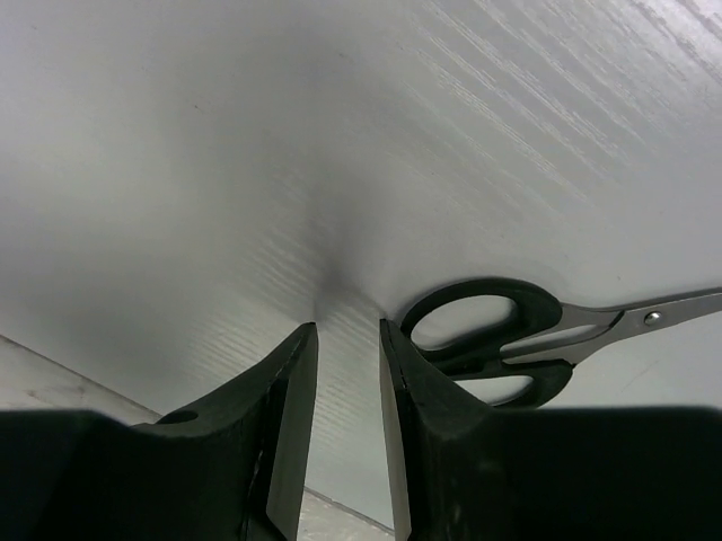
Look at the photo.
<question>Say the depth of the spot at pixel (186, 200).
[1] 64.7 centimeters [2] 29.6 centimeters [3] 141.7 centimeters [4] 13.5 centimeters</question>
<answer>[4] 13.5 centimeters</answer>
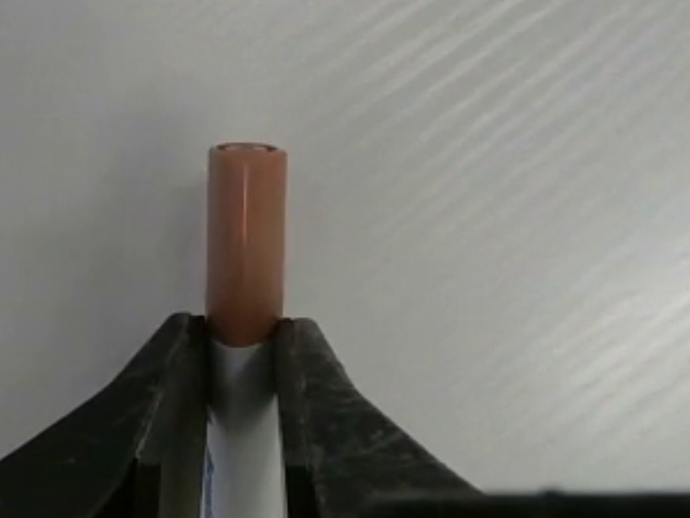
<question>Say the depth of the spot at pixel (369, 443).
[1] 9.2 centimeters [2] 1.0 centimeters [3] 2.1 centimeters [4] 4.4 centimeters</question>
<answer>[1] 9.2 centimeters</answer>
